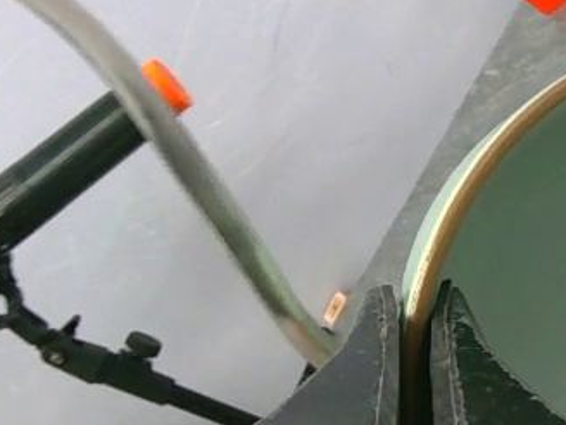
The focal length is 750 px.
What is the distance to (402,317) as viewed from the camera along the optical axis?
12.3 centimetres

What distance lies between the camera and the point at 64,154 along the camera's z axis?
42.8cm

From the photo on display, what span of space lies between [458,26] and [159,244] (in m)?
0.324

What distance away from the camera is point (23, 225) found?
0.441 metres

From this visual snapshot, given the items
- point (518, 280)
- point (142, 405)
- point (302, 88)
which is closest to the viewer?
point (518, 280)

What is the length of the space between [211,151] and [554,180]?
51.4cm

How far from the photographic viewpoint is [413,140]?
26.55 inches

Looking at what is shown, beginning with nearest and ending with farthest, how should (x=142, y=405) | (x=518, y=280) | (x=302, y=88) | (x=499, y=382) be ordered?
(x=499, y=382) → (x=518, y=280) → (x=302, y=88) → (x=142, y=405)

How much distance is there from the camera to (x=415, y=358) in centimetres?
10.2

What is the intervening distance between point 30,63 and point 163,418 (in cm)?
32.6

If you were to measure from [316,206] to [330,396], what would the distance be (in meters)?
0.589

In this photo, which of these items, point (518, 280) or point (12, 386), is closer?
point (518, 280)

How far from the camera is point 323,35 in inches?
25.30

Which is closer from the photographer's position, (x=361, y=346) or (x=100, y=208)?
(x=361, y=346)

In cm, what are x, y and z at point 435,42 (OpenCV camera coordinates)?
(13.8, -15.2, 65.6)

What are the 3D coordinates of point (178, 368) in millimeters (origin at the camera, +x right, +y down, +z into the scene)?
(-89, 140, 697)

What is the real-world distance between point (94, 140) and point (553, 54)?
0.296m

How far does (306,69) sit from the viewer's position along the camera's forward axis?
648mm

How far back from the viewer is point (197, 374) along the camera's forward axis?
2.300 feet

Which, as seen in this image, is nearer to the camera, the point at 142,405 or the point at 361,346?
the point at 361,346

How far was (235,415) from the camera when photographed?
500mm

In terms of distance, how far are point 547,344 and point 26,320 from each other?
36.4 centimetres

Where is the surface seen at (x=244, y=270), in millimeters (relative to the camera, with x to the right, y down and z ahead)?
(-10, 17, 223)
